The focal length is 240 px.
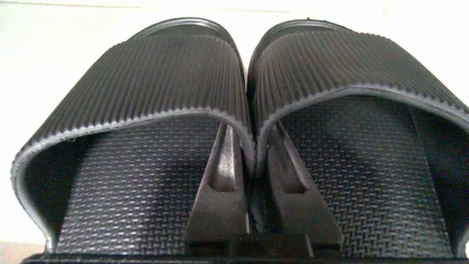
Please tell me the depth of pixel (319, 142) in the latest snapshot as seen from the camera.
13.7cm
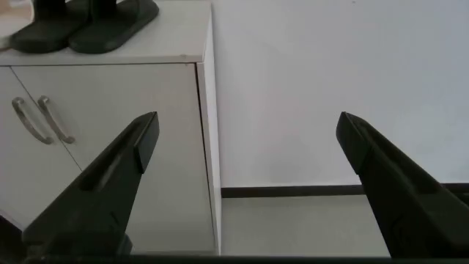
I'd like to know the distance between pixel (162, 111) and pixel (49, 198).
43.8cm
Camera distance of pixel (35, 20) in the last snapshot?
39.8cm
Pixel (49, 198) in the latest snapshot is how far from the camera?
59.1cm
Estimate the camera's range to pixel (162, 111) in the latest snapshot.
40.2cm
